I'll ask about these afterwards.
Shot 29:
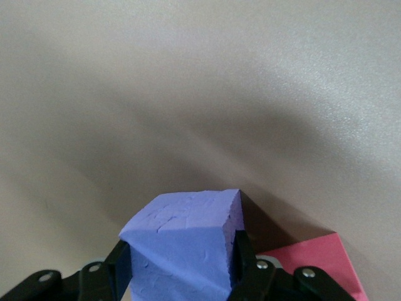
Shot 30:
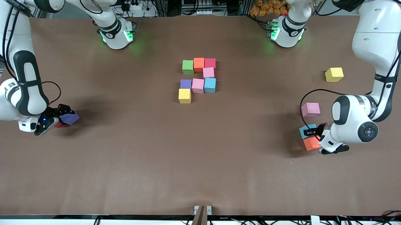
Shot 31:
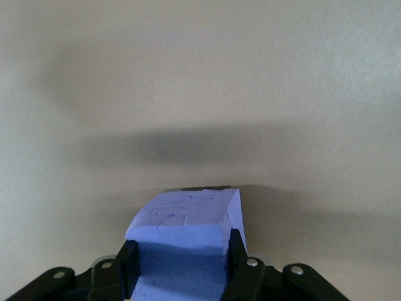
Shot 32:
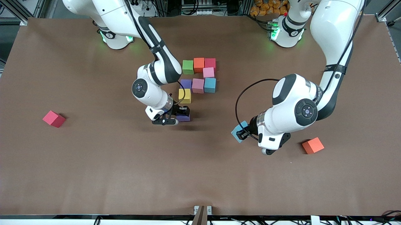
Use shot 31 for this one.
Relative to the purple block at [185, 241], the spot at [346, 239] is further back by 1.7 in.
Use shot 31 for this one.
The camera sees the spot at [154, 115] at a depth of 7.8 in.
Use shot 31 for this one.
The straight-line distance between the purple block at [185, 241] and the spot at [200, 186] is 3.0 in.
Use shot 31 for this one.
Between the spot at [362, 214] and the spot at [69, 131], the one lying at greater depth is the spot at [69, 131].
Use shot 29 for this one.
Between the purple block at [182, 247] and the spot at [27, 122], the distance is 7.6 in.
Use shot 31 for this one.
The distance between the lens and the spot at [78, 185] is 9.5 in.
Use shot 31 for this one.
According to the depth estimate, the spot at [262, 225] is 7.3 in from the camera.
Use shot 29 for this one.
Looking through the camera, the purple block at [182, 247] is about 4.8 in away.
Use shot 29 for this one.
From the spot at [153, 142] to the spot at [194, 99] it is 1.8 in.
